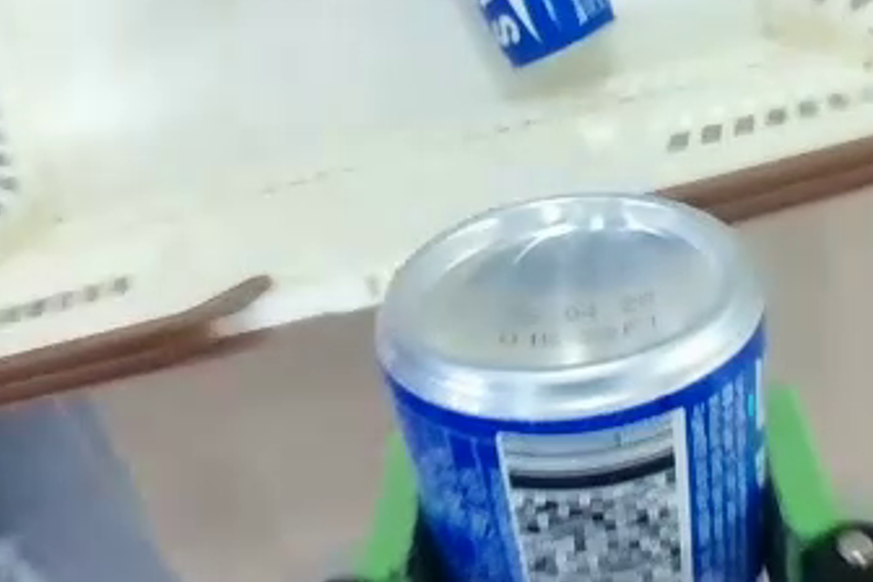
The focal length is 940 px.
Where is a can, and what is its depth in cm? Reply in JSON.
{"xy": [567, 346], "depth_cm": 10.6}
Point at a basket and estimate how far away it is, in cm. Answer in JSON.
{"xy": [123, 74], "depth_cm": 39.2}
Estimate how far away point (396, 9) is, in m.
0.407
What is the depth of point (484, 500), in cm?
10.9
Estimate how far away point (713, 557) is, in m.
0.113
